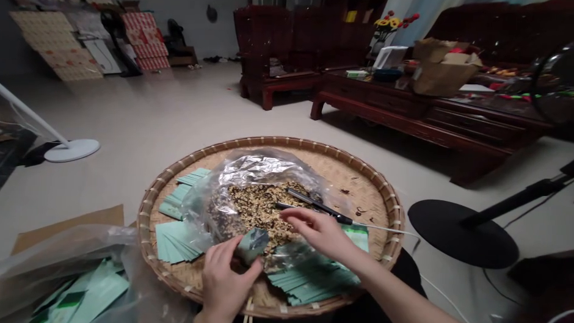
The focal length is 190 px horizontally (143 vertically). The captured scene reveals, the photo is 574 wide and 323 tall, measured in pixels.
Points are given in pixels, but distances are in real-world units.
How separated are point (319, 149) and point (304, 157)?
69mm

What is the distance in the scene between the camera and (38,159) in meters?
1.225

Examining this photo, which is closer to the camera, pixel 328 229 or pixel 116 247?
pixel 328 229

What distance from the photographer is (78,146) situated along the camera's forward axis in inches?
50.32

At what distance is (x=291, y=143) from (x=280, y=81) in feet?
4.917

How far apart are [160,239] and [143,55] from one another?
5.164 m

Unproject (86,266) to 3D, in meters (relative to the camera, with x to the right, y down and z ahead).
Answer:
(-0.652, 0.454, 0.532)

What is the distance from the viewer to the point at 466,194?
4.362 ft

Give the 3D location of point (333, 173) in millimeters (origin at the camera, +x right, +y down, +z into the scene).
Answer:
(158, 55, 695)

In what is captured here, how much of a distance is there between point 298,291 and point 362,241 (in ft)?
0.702

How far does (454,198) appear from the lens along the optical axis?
1.266 metres

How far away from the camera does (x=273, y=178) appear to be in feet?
1.677

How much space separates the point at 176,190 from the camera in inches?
21.18

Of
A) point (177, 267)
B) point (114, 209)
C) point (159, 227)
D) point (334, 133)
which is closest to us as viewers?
point (177, 267)

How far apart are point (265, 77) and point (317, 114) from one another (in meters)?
0.709

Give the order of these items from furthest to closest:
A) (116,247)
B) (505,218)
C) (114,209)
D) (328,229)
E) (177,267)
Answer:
(505,218) > (114,209) > (116,247) > (177,267) > (328,229)

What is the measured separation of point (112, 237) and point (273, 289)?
0.416 m

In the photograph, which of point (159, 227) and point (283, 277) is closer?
point (283, 277)

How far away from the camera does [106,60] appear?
10.384 ft

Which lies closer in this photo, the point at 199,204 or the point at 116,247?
the point at 199,204

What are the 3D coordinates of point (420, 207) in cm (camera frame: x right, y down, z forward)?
(74.1, 34.0, 119.8)

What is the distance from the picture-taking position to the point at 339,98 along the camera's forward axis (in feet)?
5.257

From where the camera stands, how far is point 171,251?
1.343 ft
